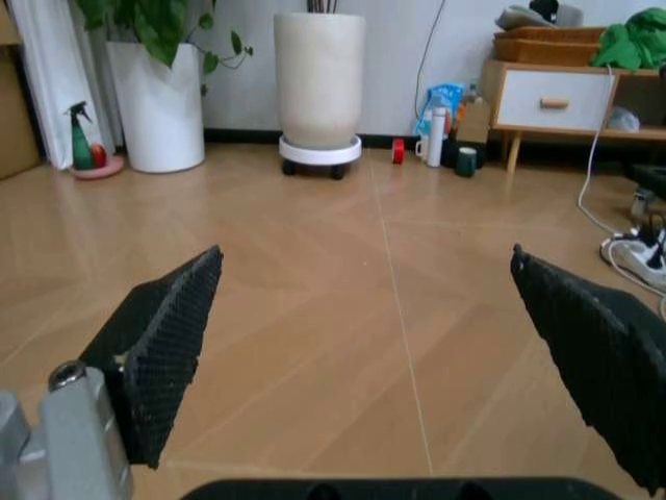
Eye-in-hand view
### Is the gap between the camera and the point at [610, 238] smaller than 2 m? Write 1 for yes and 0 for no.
1

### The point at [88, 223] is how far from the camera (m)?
1.13 m.

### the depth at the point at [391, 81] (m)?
1.82 m.

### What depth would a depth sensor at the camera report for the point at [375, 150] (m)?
1.90 m.

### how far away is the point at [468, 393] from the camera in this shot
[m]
0.63 m.

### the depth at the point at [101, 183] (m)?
1.41 m.

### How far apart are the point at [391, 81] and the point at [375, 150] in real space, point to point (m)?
0.29 m.

